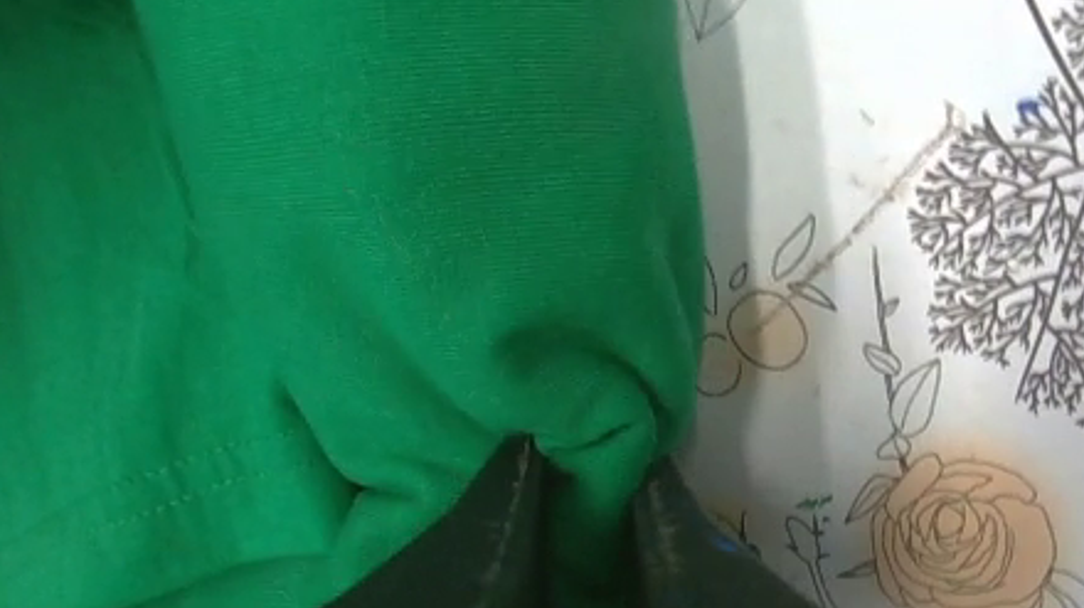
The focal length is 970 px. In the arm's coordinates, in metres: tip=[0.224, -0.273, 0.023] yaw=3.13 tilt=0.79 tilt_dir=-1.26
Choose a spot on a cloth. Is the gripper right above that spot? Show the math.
Cloth: at (264, 161)
Where the gripper would land: (609, 445)
Error right in the picture ≈ -0.039 m
Error up in the picture ≈ 0.045 m
Picture right, in the arm's axes = (cos(yaw), sin(yaw)) = (cos(3.13), sin(3.13)) = (-1.000, 0.012)
Picture up, in the arm's axes = (-sin(yaw), cos(yaw)) = (-0.012, -1.000)
Move = error right × picture right + error up × picture up = -0.039 × (-1.000, 0.012) + 0.045 × (-0.012, -1.000) = (0.038, -0.045) m
Goal = tip + move = (0.224, -0.273) + (0.038, -0.045) = (0.262, -0.318) m
Length of the move = √(0.038² + (-0.045)²) = 0.059 m
Lined up (within 0.02 m)? 0.059 ≥ 0.02, so no
